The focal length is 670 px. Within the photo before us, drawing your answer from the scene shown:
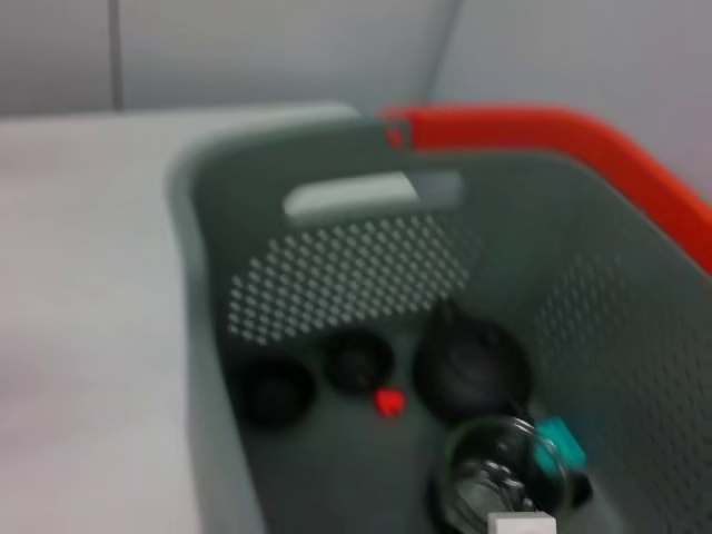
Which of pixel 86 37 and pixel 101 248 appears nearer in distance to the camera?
pixel 101 248

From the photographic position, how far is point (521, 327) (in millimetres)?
474

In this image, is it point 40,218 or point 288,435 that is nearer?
point 288,435

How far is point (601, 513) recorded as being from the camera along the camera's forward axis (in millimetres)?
420

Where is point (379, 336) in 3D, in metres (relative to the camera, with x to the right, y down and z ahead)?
(0.012, 0.044, 0.450)

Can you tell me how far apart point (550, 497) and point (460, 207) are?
0.177m

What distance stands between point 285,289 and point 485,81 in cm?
35.3

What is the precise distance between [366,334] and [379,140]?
5.97 inches

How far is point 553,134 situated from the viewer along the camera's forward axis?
395mm

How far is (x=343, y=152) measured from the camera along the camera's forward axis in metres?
0.343

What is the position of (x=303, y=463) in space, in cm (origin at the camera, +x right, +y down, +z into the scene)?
(-3.6, 11.5, 40.5)

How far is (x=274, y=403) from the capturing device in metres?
0.418

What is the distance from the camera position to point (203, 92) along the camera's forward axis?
2.218ft

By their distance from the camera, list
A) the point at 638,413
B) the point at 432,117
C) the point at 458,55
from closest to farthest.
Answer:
the point at 432,117
the point at 638,413
the point at 458,55

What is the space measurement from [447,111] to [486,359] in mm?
169

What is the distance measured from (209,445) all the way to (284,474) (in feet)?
0.563

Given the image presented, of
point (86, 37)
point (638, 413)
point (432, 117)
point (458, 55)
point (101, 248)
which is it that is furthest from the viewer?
point (458, 55)

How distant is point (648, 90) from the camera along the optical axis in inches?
18.57

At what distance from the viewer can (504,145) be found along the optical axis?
390 mm

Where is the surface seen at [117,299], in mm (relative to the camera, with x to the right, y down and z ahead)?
(-166, 20, 458)

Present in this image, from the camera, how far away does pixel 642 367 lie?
1.286ft

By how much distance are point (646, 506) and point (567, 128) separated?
0.230m
